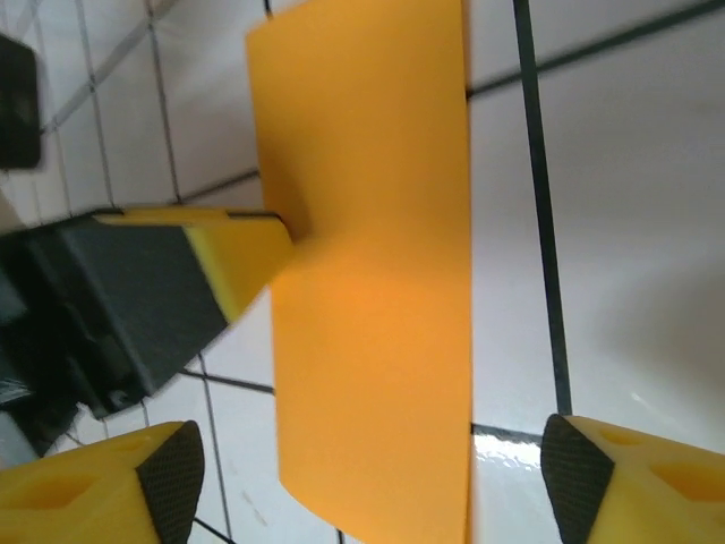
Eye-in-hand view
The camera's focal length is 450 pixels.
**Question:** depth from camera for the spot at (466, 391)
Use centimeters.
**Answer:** Approximately 14.0 centimetres.

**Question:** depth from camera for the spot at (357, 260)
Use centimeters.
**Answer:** Approximately 16.4 centimetres.

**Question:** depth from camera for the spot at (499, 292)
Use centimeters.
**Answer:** Approximately 12.9 centimetres.

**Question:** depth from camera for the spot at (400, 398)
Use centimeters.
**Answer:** Approximately 15.9 centimetres.

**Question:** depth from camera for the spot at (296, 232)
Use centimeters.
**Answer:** Approximately 18.5 centimetres.

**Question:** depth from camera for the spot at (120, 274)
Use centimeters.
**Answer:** Approximately 13.3 centimetres.

